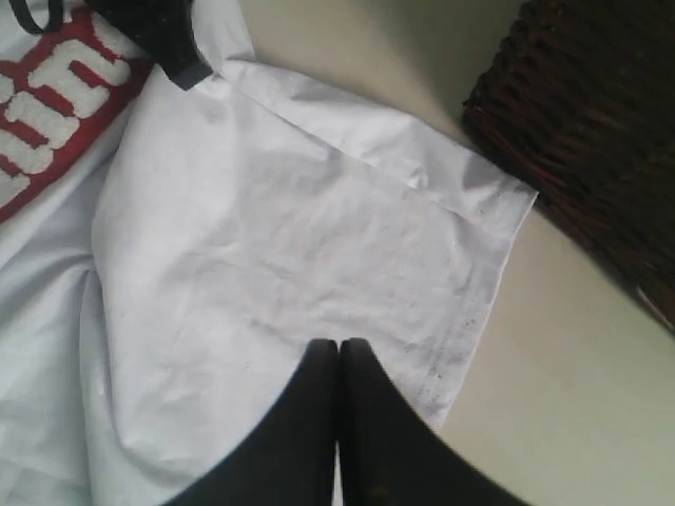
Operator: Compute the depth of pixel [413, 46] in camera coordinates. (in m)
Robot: Close to 0.391 metres.
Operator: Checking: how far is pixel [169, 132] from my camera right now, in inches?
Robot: 12.8 inches from the camera.
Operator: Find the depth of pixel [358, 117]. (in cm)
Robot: I'd say 36.2 centimetres.
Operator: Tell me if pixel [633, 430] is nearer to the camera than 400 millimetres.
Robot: yes
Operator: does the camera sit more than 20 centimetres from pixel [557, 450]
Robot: yes
